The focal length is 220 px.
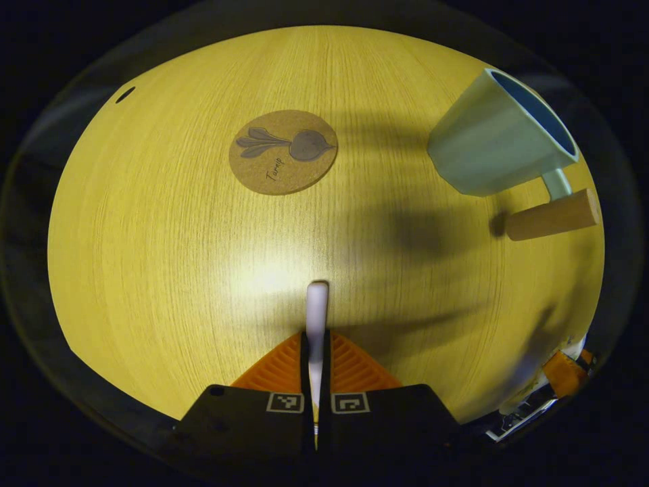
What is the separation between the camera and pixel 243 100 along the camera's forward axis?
13.2 cm

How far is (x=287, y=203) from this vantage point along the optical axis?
13.6 centimetres

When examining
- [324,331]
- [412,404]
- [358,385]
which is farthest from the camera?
[324,331]

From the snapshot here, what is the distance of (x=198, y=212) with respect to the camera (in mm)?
136

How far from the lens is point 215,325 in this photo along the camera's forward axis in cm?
13.7

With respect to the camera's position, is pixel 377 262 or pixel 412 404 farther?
pixel 377 262

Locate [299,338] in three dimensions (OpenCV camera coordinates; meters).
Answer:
(-0.016, 0.068, 0.123)

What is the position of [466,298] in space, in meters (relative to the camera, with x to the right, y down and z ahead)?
(0.110, 0.047, 0.137)

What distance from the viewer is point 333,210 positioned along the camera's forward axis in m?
0.136

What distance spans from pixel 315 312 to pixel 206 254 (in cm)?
8.8

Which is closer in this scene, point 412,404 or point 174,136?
point 412,404

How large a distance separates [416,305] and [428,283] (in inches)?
0.77

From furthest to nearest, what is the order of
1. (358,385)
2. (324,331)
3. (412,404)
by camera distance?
(324,331) → (358,385) → (412,404)

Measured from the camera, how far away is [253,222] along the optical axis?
0.447ft

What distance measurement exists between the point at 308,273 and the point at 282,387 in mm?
80

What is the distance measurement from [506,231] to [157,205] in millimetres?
294

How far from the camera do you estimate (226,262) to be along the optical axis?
13.7 cm

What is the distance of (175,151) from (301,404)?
8.25 inches

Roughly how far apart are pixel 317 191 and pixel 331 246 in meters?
0.042

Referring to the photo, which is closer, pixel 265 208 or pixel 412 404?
pixel 412 404

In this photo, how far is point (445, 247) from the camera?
13.7cm

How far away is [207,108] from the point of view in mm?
133

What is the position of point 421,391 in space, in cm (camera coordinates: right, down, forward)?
(3.9, 6.6, 6.0)
